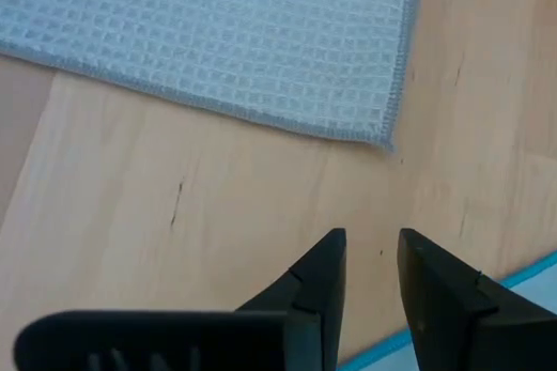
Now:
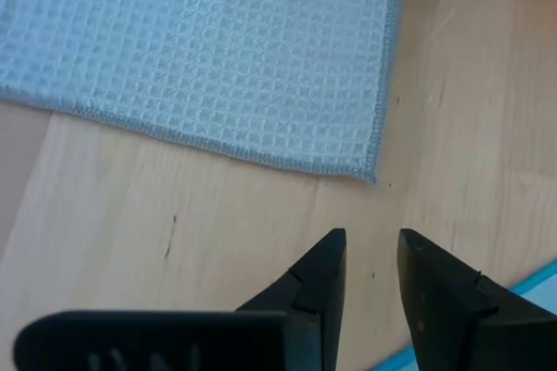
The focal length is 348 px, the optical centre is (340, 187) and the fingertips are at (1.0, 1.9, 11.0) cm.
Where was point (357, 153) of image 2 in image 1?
[373, 119]
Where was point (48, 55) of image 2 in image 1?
[53, 10]
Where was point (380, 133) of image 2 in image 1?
[397, 98]
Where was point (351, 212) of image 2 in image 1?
[364, 182]
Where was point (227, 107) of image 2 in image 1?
[240, 68]
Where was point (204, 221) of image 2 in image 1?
[212, 188]
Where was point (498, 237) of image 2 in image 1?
[510, 218]
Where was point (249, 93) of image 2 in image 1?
[263, 54]
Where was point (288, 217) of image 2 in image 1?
[299, 184]
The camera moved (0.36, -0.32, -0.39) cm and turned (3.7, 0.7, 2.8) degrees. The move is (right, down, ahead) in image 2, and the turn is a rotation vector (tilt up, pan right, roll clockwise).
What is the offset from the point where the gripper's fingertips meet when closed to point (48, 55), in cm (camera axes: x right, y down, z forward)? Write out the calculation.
Same point in image 1: (53, 10)
Lens distortion: small
With the camera's turn undone = (53, 10) rotated by (-3.7, -0.7, -2.8) degrees = (47, 50)
Parallax in y = 50 - 55 = -5 px, too small to triangulate
Depth ~ 17.6 cm
Right of the camera ~ -15.0 cm
Down from the camera ~ -6.8 cm
Offset = (right, down, depth) - fingertips = (-15.0, -6.8, 17.6) - (1.0, 1.9, 11.0) = (-16.0, -8.7, 6.6) cm
Between the fingers? no
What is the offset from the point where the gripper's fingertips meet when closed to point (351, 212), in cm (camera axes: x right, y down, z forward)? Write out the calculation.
Same point in image 1: (364, 182)
Lens distortion: small
With the camera's turn undone = (364, 182) rotated by (-3.7, -0.7, -2.8) degrees = (360, 203)
Parallax in x = 360 - 351 = 9 px, too small to triangulate
Depth ~ 17.8 cm
Right of the camera = (x - centre x) * depth / focal length = (351 - 340) * 17.8 / 348 = 0.6 cm
Down from the camera = (y - centre y) * depth / focal length = (212 - 187) * 17.8 / 348 = 1.3 cm
Offset = (right, down, depth) - fingertips = (0.6, 1.3, 17.8) - (1.0, 1.9, 11.0) = (-0.4, -0.6, 6.8) cm
Between the fingers? no
